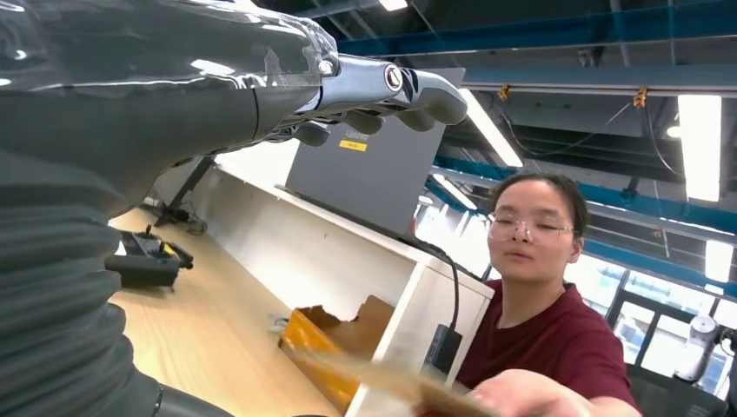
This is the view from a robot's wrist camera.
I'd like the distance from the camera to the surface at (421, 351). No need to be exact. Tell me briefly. The camera is 53 centimeters from the surface at (421, 351).
